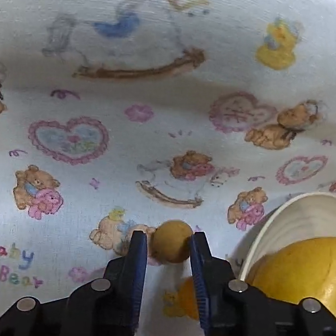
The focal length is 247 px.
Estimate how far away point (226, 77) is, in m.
0.076
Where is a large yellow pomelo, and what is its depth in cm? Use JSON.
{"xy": [327, 284], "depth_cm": 8.2}
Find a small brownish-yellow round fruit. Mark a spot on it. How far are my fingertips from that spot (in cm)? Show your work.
Where the fingertips would meet: pixel (165, 239), depth ≈ 13.1 cm
Small brownish-yellow round fruit: pixel (172, 241), depth ≈ 12.2 cm
Forward = object depth - fingertip depth = 12.2 - 13.1 = -0.9 cm
Right of the fingertips ≈ 0.4 cm
Down from the fingertips ≈ -0.1 cm
Distance = √(forward² + right² + down²) = √((-0.9)² + 0.4² + (-0.1)²) = 1.0 cm
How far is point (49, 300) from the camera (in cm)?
11.2
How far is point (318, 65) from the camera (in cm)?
7.0
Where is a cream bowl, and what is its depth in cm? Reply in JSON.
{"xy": [320, 212], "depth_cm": 16.9}
